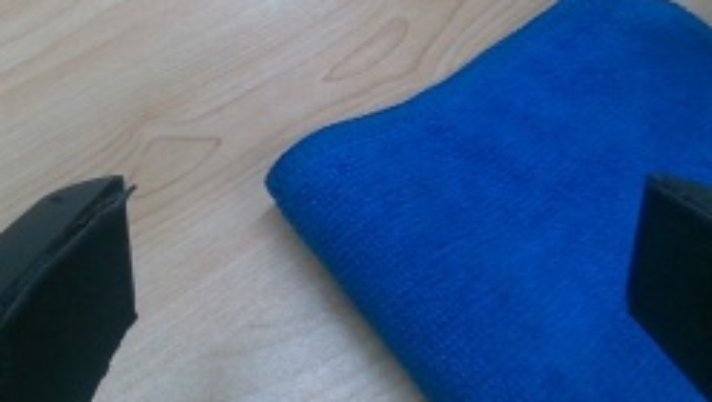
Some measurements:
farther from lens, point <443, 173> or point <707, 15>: point <707, 15>
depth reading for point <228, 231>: 16.4 cm
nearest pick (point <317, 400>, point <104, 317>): point <104, 317>
